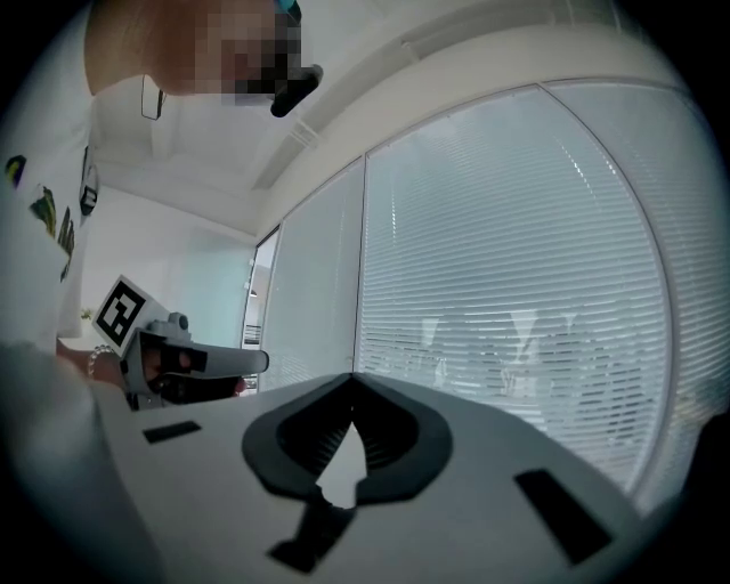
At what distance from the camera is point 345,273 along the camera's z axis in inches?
36.27

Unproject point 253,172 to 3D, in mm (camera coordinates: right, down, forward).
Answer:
(-1842, -1936, 2245)

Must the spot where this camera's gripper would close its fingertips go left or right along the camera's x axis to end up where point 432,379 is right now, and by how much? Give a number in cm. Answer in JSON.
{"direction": "right", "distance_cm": 23.8}

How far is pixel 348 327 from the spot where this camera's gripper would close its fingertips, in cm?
73.1

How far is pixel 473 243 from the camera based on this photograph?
0.529 metres

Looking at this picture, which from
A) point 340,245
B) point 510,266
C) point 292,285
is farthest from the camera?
point 292,285

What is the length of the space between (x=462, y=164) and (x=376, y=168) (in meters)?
0.540

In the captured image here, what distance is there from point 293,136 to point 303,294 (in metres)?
2.031

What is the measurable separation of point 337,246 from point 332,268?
137 mm

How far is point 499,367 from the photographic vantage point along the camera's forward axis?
1.338 feet

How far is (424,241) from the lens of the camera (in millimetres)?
657

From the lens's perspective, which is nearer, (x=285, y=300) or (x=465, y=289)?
(x=465, y=289)

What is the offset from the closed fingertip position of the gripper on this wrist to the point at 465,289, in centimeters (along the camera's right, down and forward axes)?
(34.1, -5.4, 41.6)

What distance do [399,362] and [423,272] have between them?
1.164 feet

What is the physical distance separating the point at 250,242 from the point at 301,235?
1.606 metres

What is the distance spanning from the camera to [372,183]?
0.938 m

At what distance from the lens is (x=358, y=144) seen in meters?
1.149

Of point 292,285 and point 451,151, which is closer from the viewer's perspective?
point 451,151

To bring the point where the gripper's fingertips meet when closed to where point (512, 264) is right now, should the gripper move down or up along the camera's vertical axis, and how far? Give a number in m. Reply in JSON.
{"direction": "up", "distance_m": 0.132}

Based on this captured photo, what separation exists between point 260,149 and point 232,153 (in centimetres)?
51.8

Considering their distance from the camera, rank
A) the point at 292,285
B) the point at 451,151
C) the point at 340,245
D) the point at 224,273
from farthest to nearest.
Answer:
the point at 224,273, the point at 292,285, the point at 340,245, the point at 451,151

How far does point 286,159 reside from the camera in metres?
2.204

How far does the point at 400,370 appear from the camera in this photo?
1.993ft

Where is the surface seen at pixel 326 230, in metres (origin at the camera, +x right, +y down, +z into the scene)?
(-0.262, -0.402, 1.136)

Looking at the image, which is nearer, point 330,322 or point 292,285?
point 330,322

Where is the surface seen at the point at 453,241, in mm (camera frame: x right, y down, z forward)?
(324, -177, 579)

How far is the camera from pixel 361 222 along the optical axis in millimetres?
926
